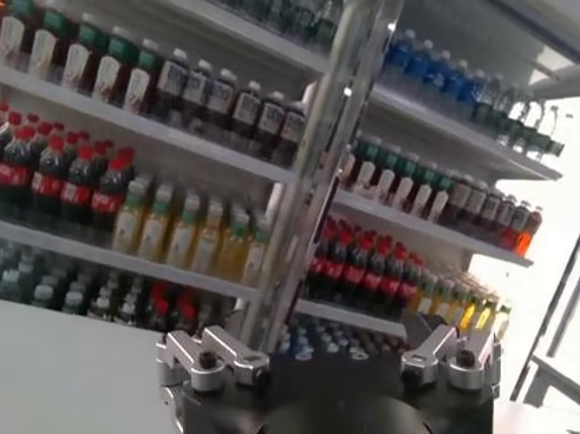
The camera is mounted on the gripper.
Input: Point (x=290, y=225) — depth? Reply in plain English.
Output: About 43.2 in from the camera.
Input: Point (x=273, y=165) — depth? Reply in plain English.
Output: About 43.4 in from the camera.
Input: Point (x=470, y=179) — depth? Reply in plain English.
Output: About 51.8 in from the camera.
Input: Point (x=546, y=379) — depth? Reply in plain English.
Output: About 48.2 in from the camera.
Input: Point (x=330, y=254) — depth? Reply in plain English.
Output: About 47.5 in from the camera.
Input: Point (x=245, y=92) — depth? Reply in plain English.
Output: About 43.0 in from the camera.
